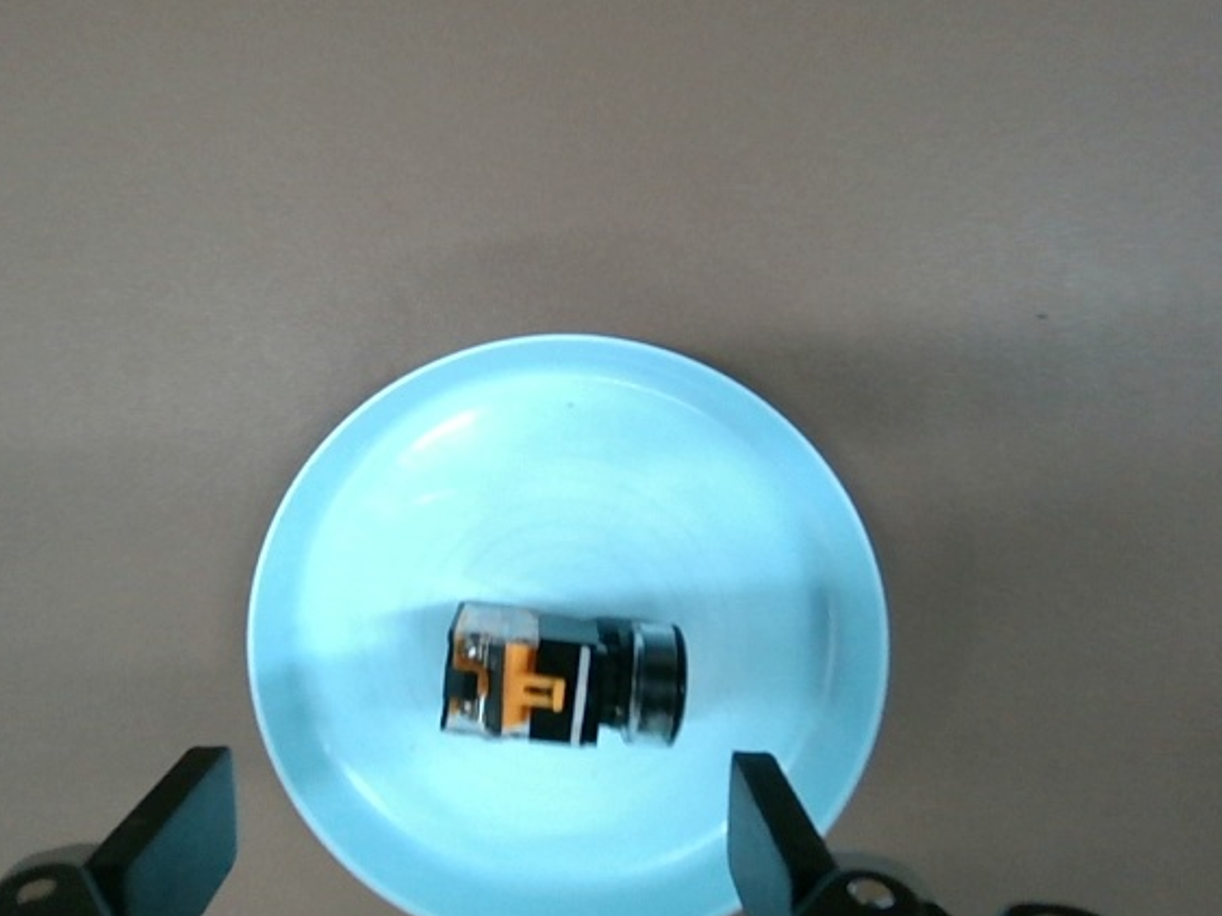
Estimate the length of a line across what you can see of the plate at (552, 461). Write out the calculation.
True size ≈ 18.6 cm
Opposite edges: (332, 854), (799, 432)
Size in pixels = √((799 - 332)² + (854 - 432)²) = 629 px
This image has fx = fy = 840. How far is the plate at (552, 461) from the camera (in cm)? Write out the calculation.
Depth = focal length · true size / size in pixels = 840 · 18.6 / 629 = 24.8 cm
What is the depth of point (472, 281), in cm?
25.1
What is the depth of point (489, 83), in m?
0.244
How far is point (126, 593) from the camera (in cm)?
26.6
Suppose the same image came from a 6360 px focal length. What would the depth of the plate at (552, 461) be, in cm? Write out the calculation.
Depth = focal length · true size / size in pixels = 6360 · 18.6 / 629 = 188.1 cm
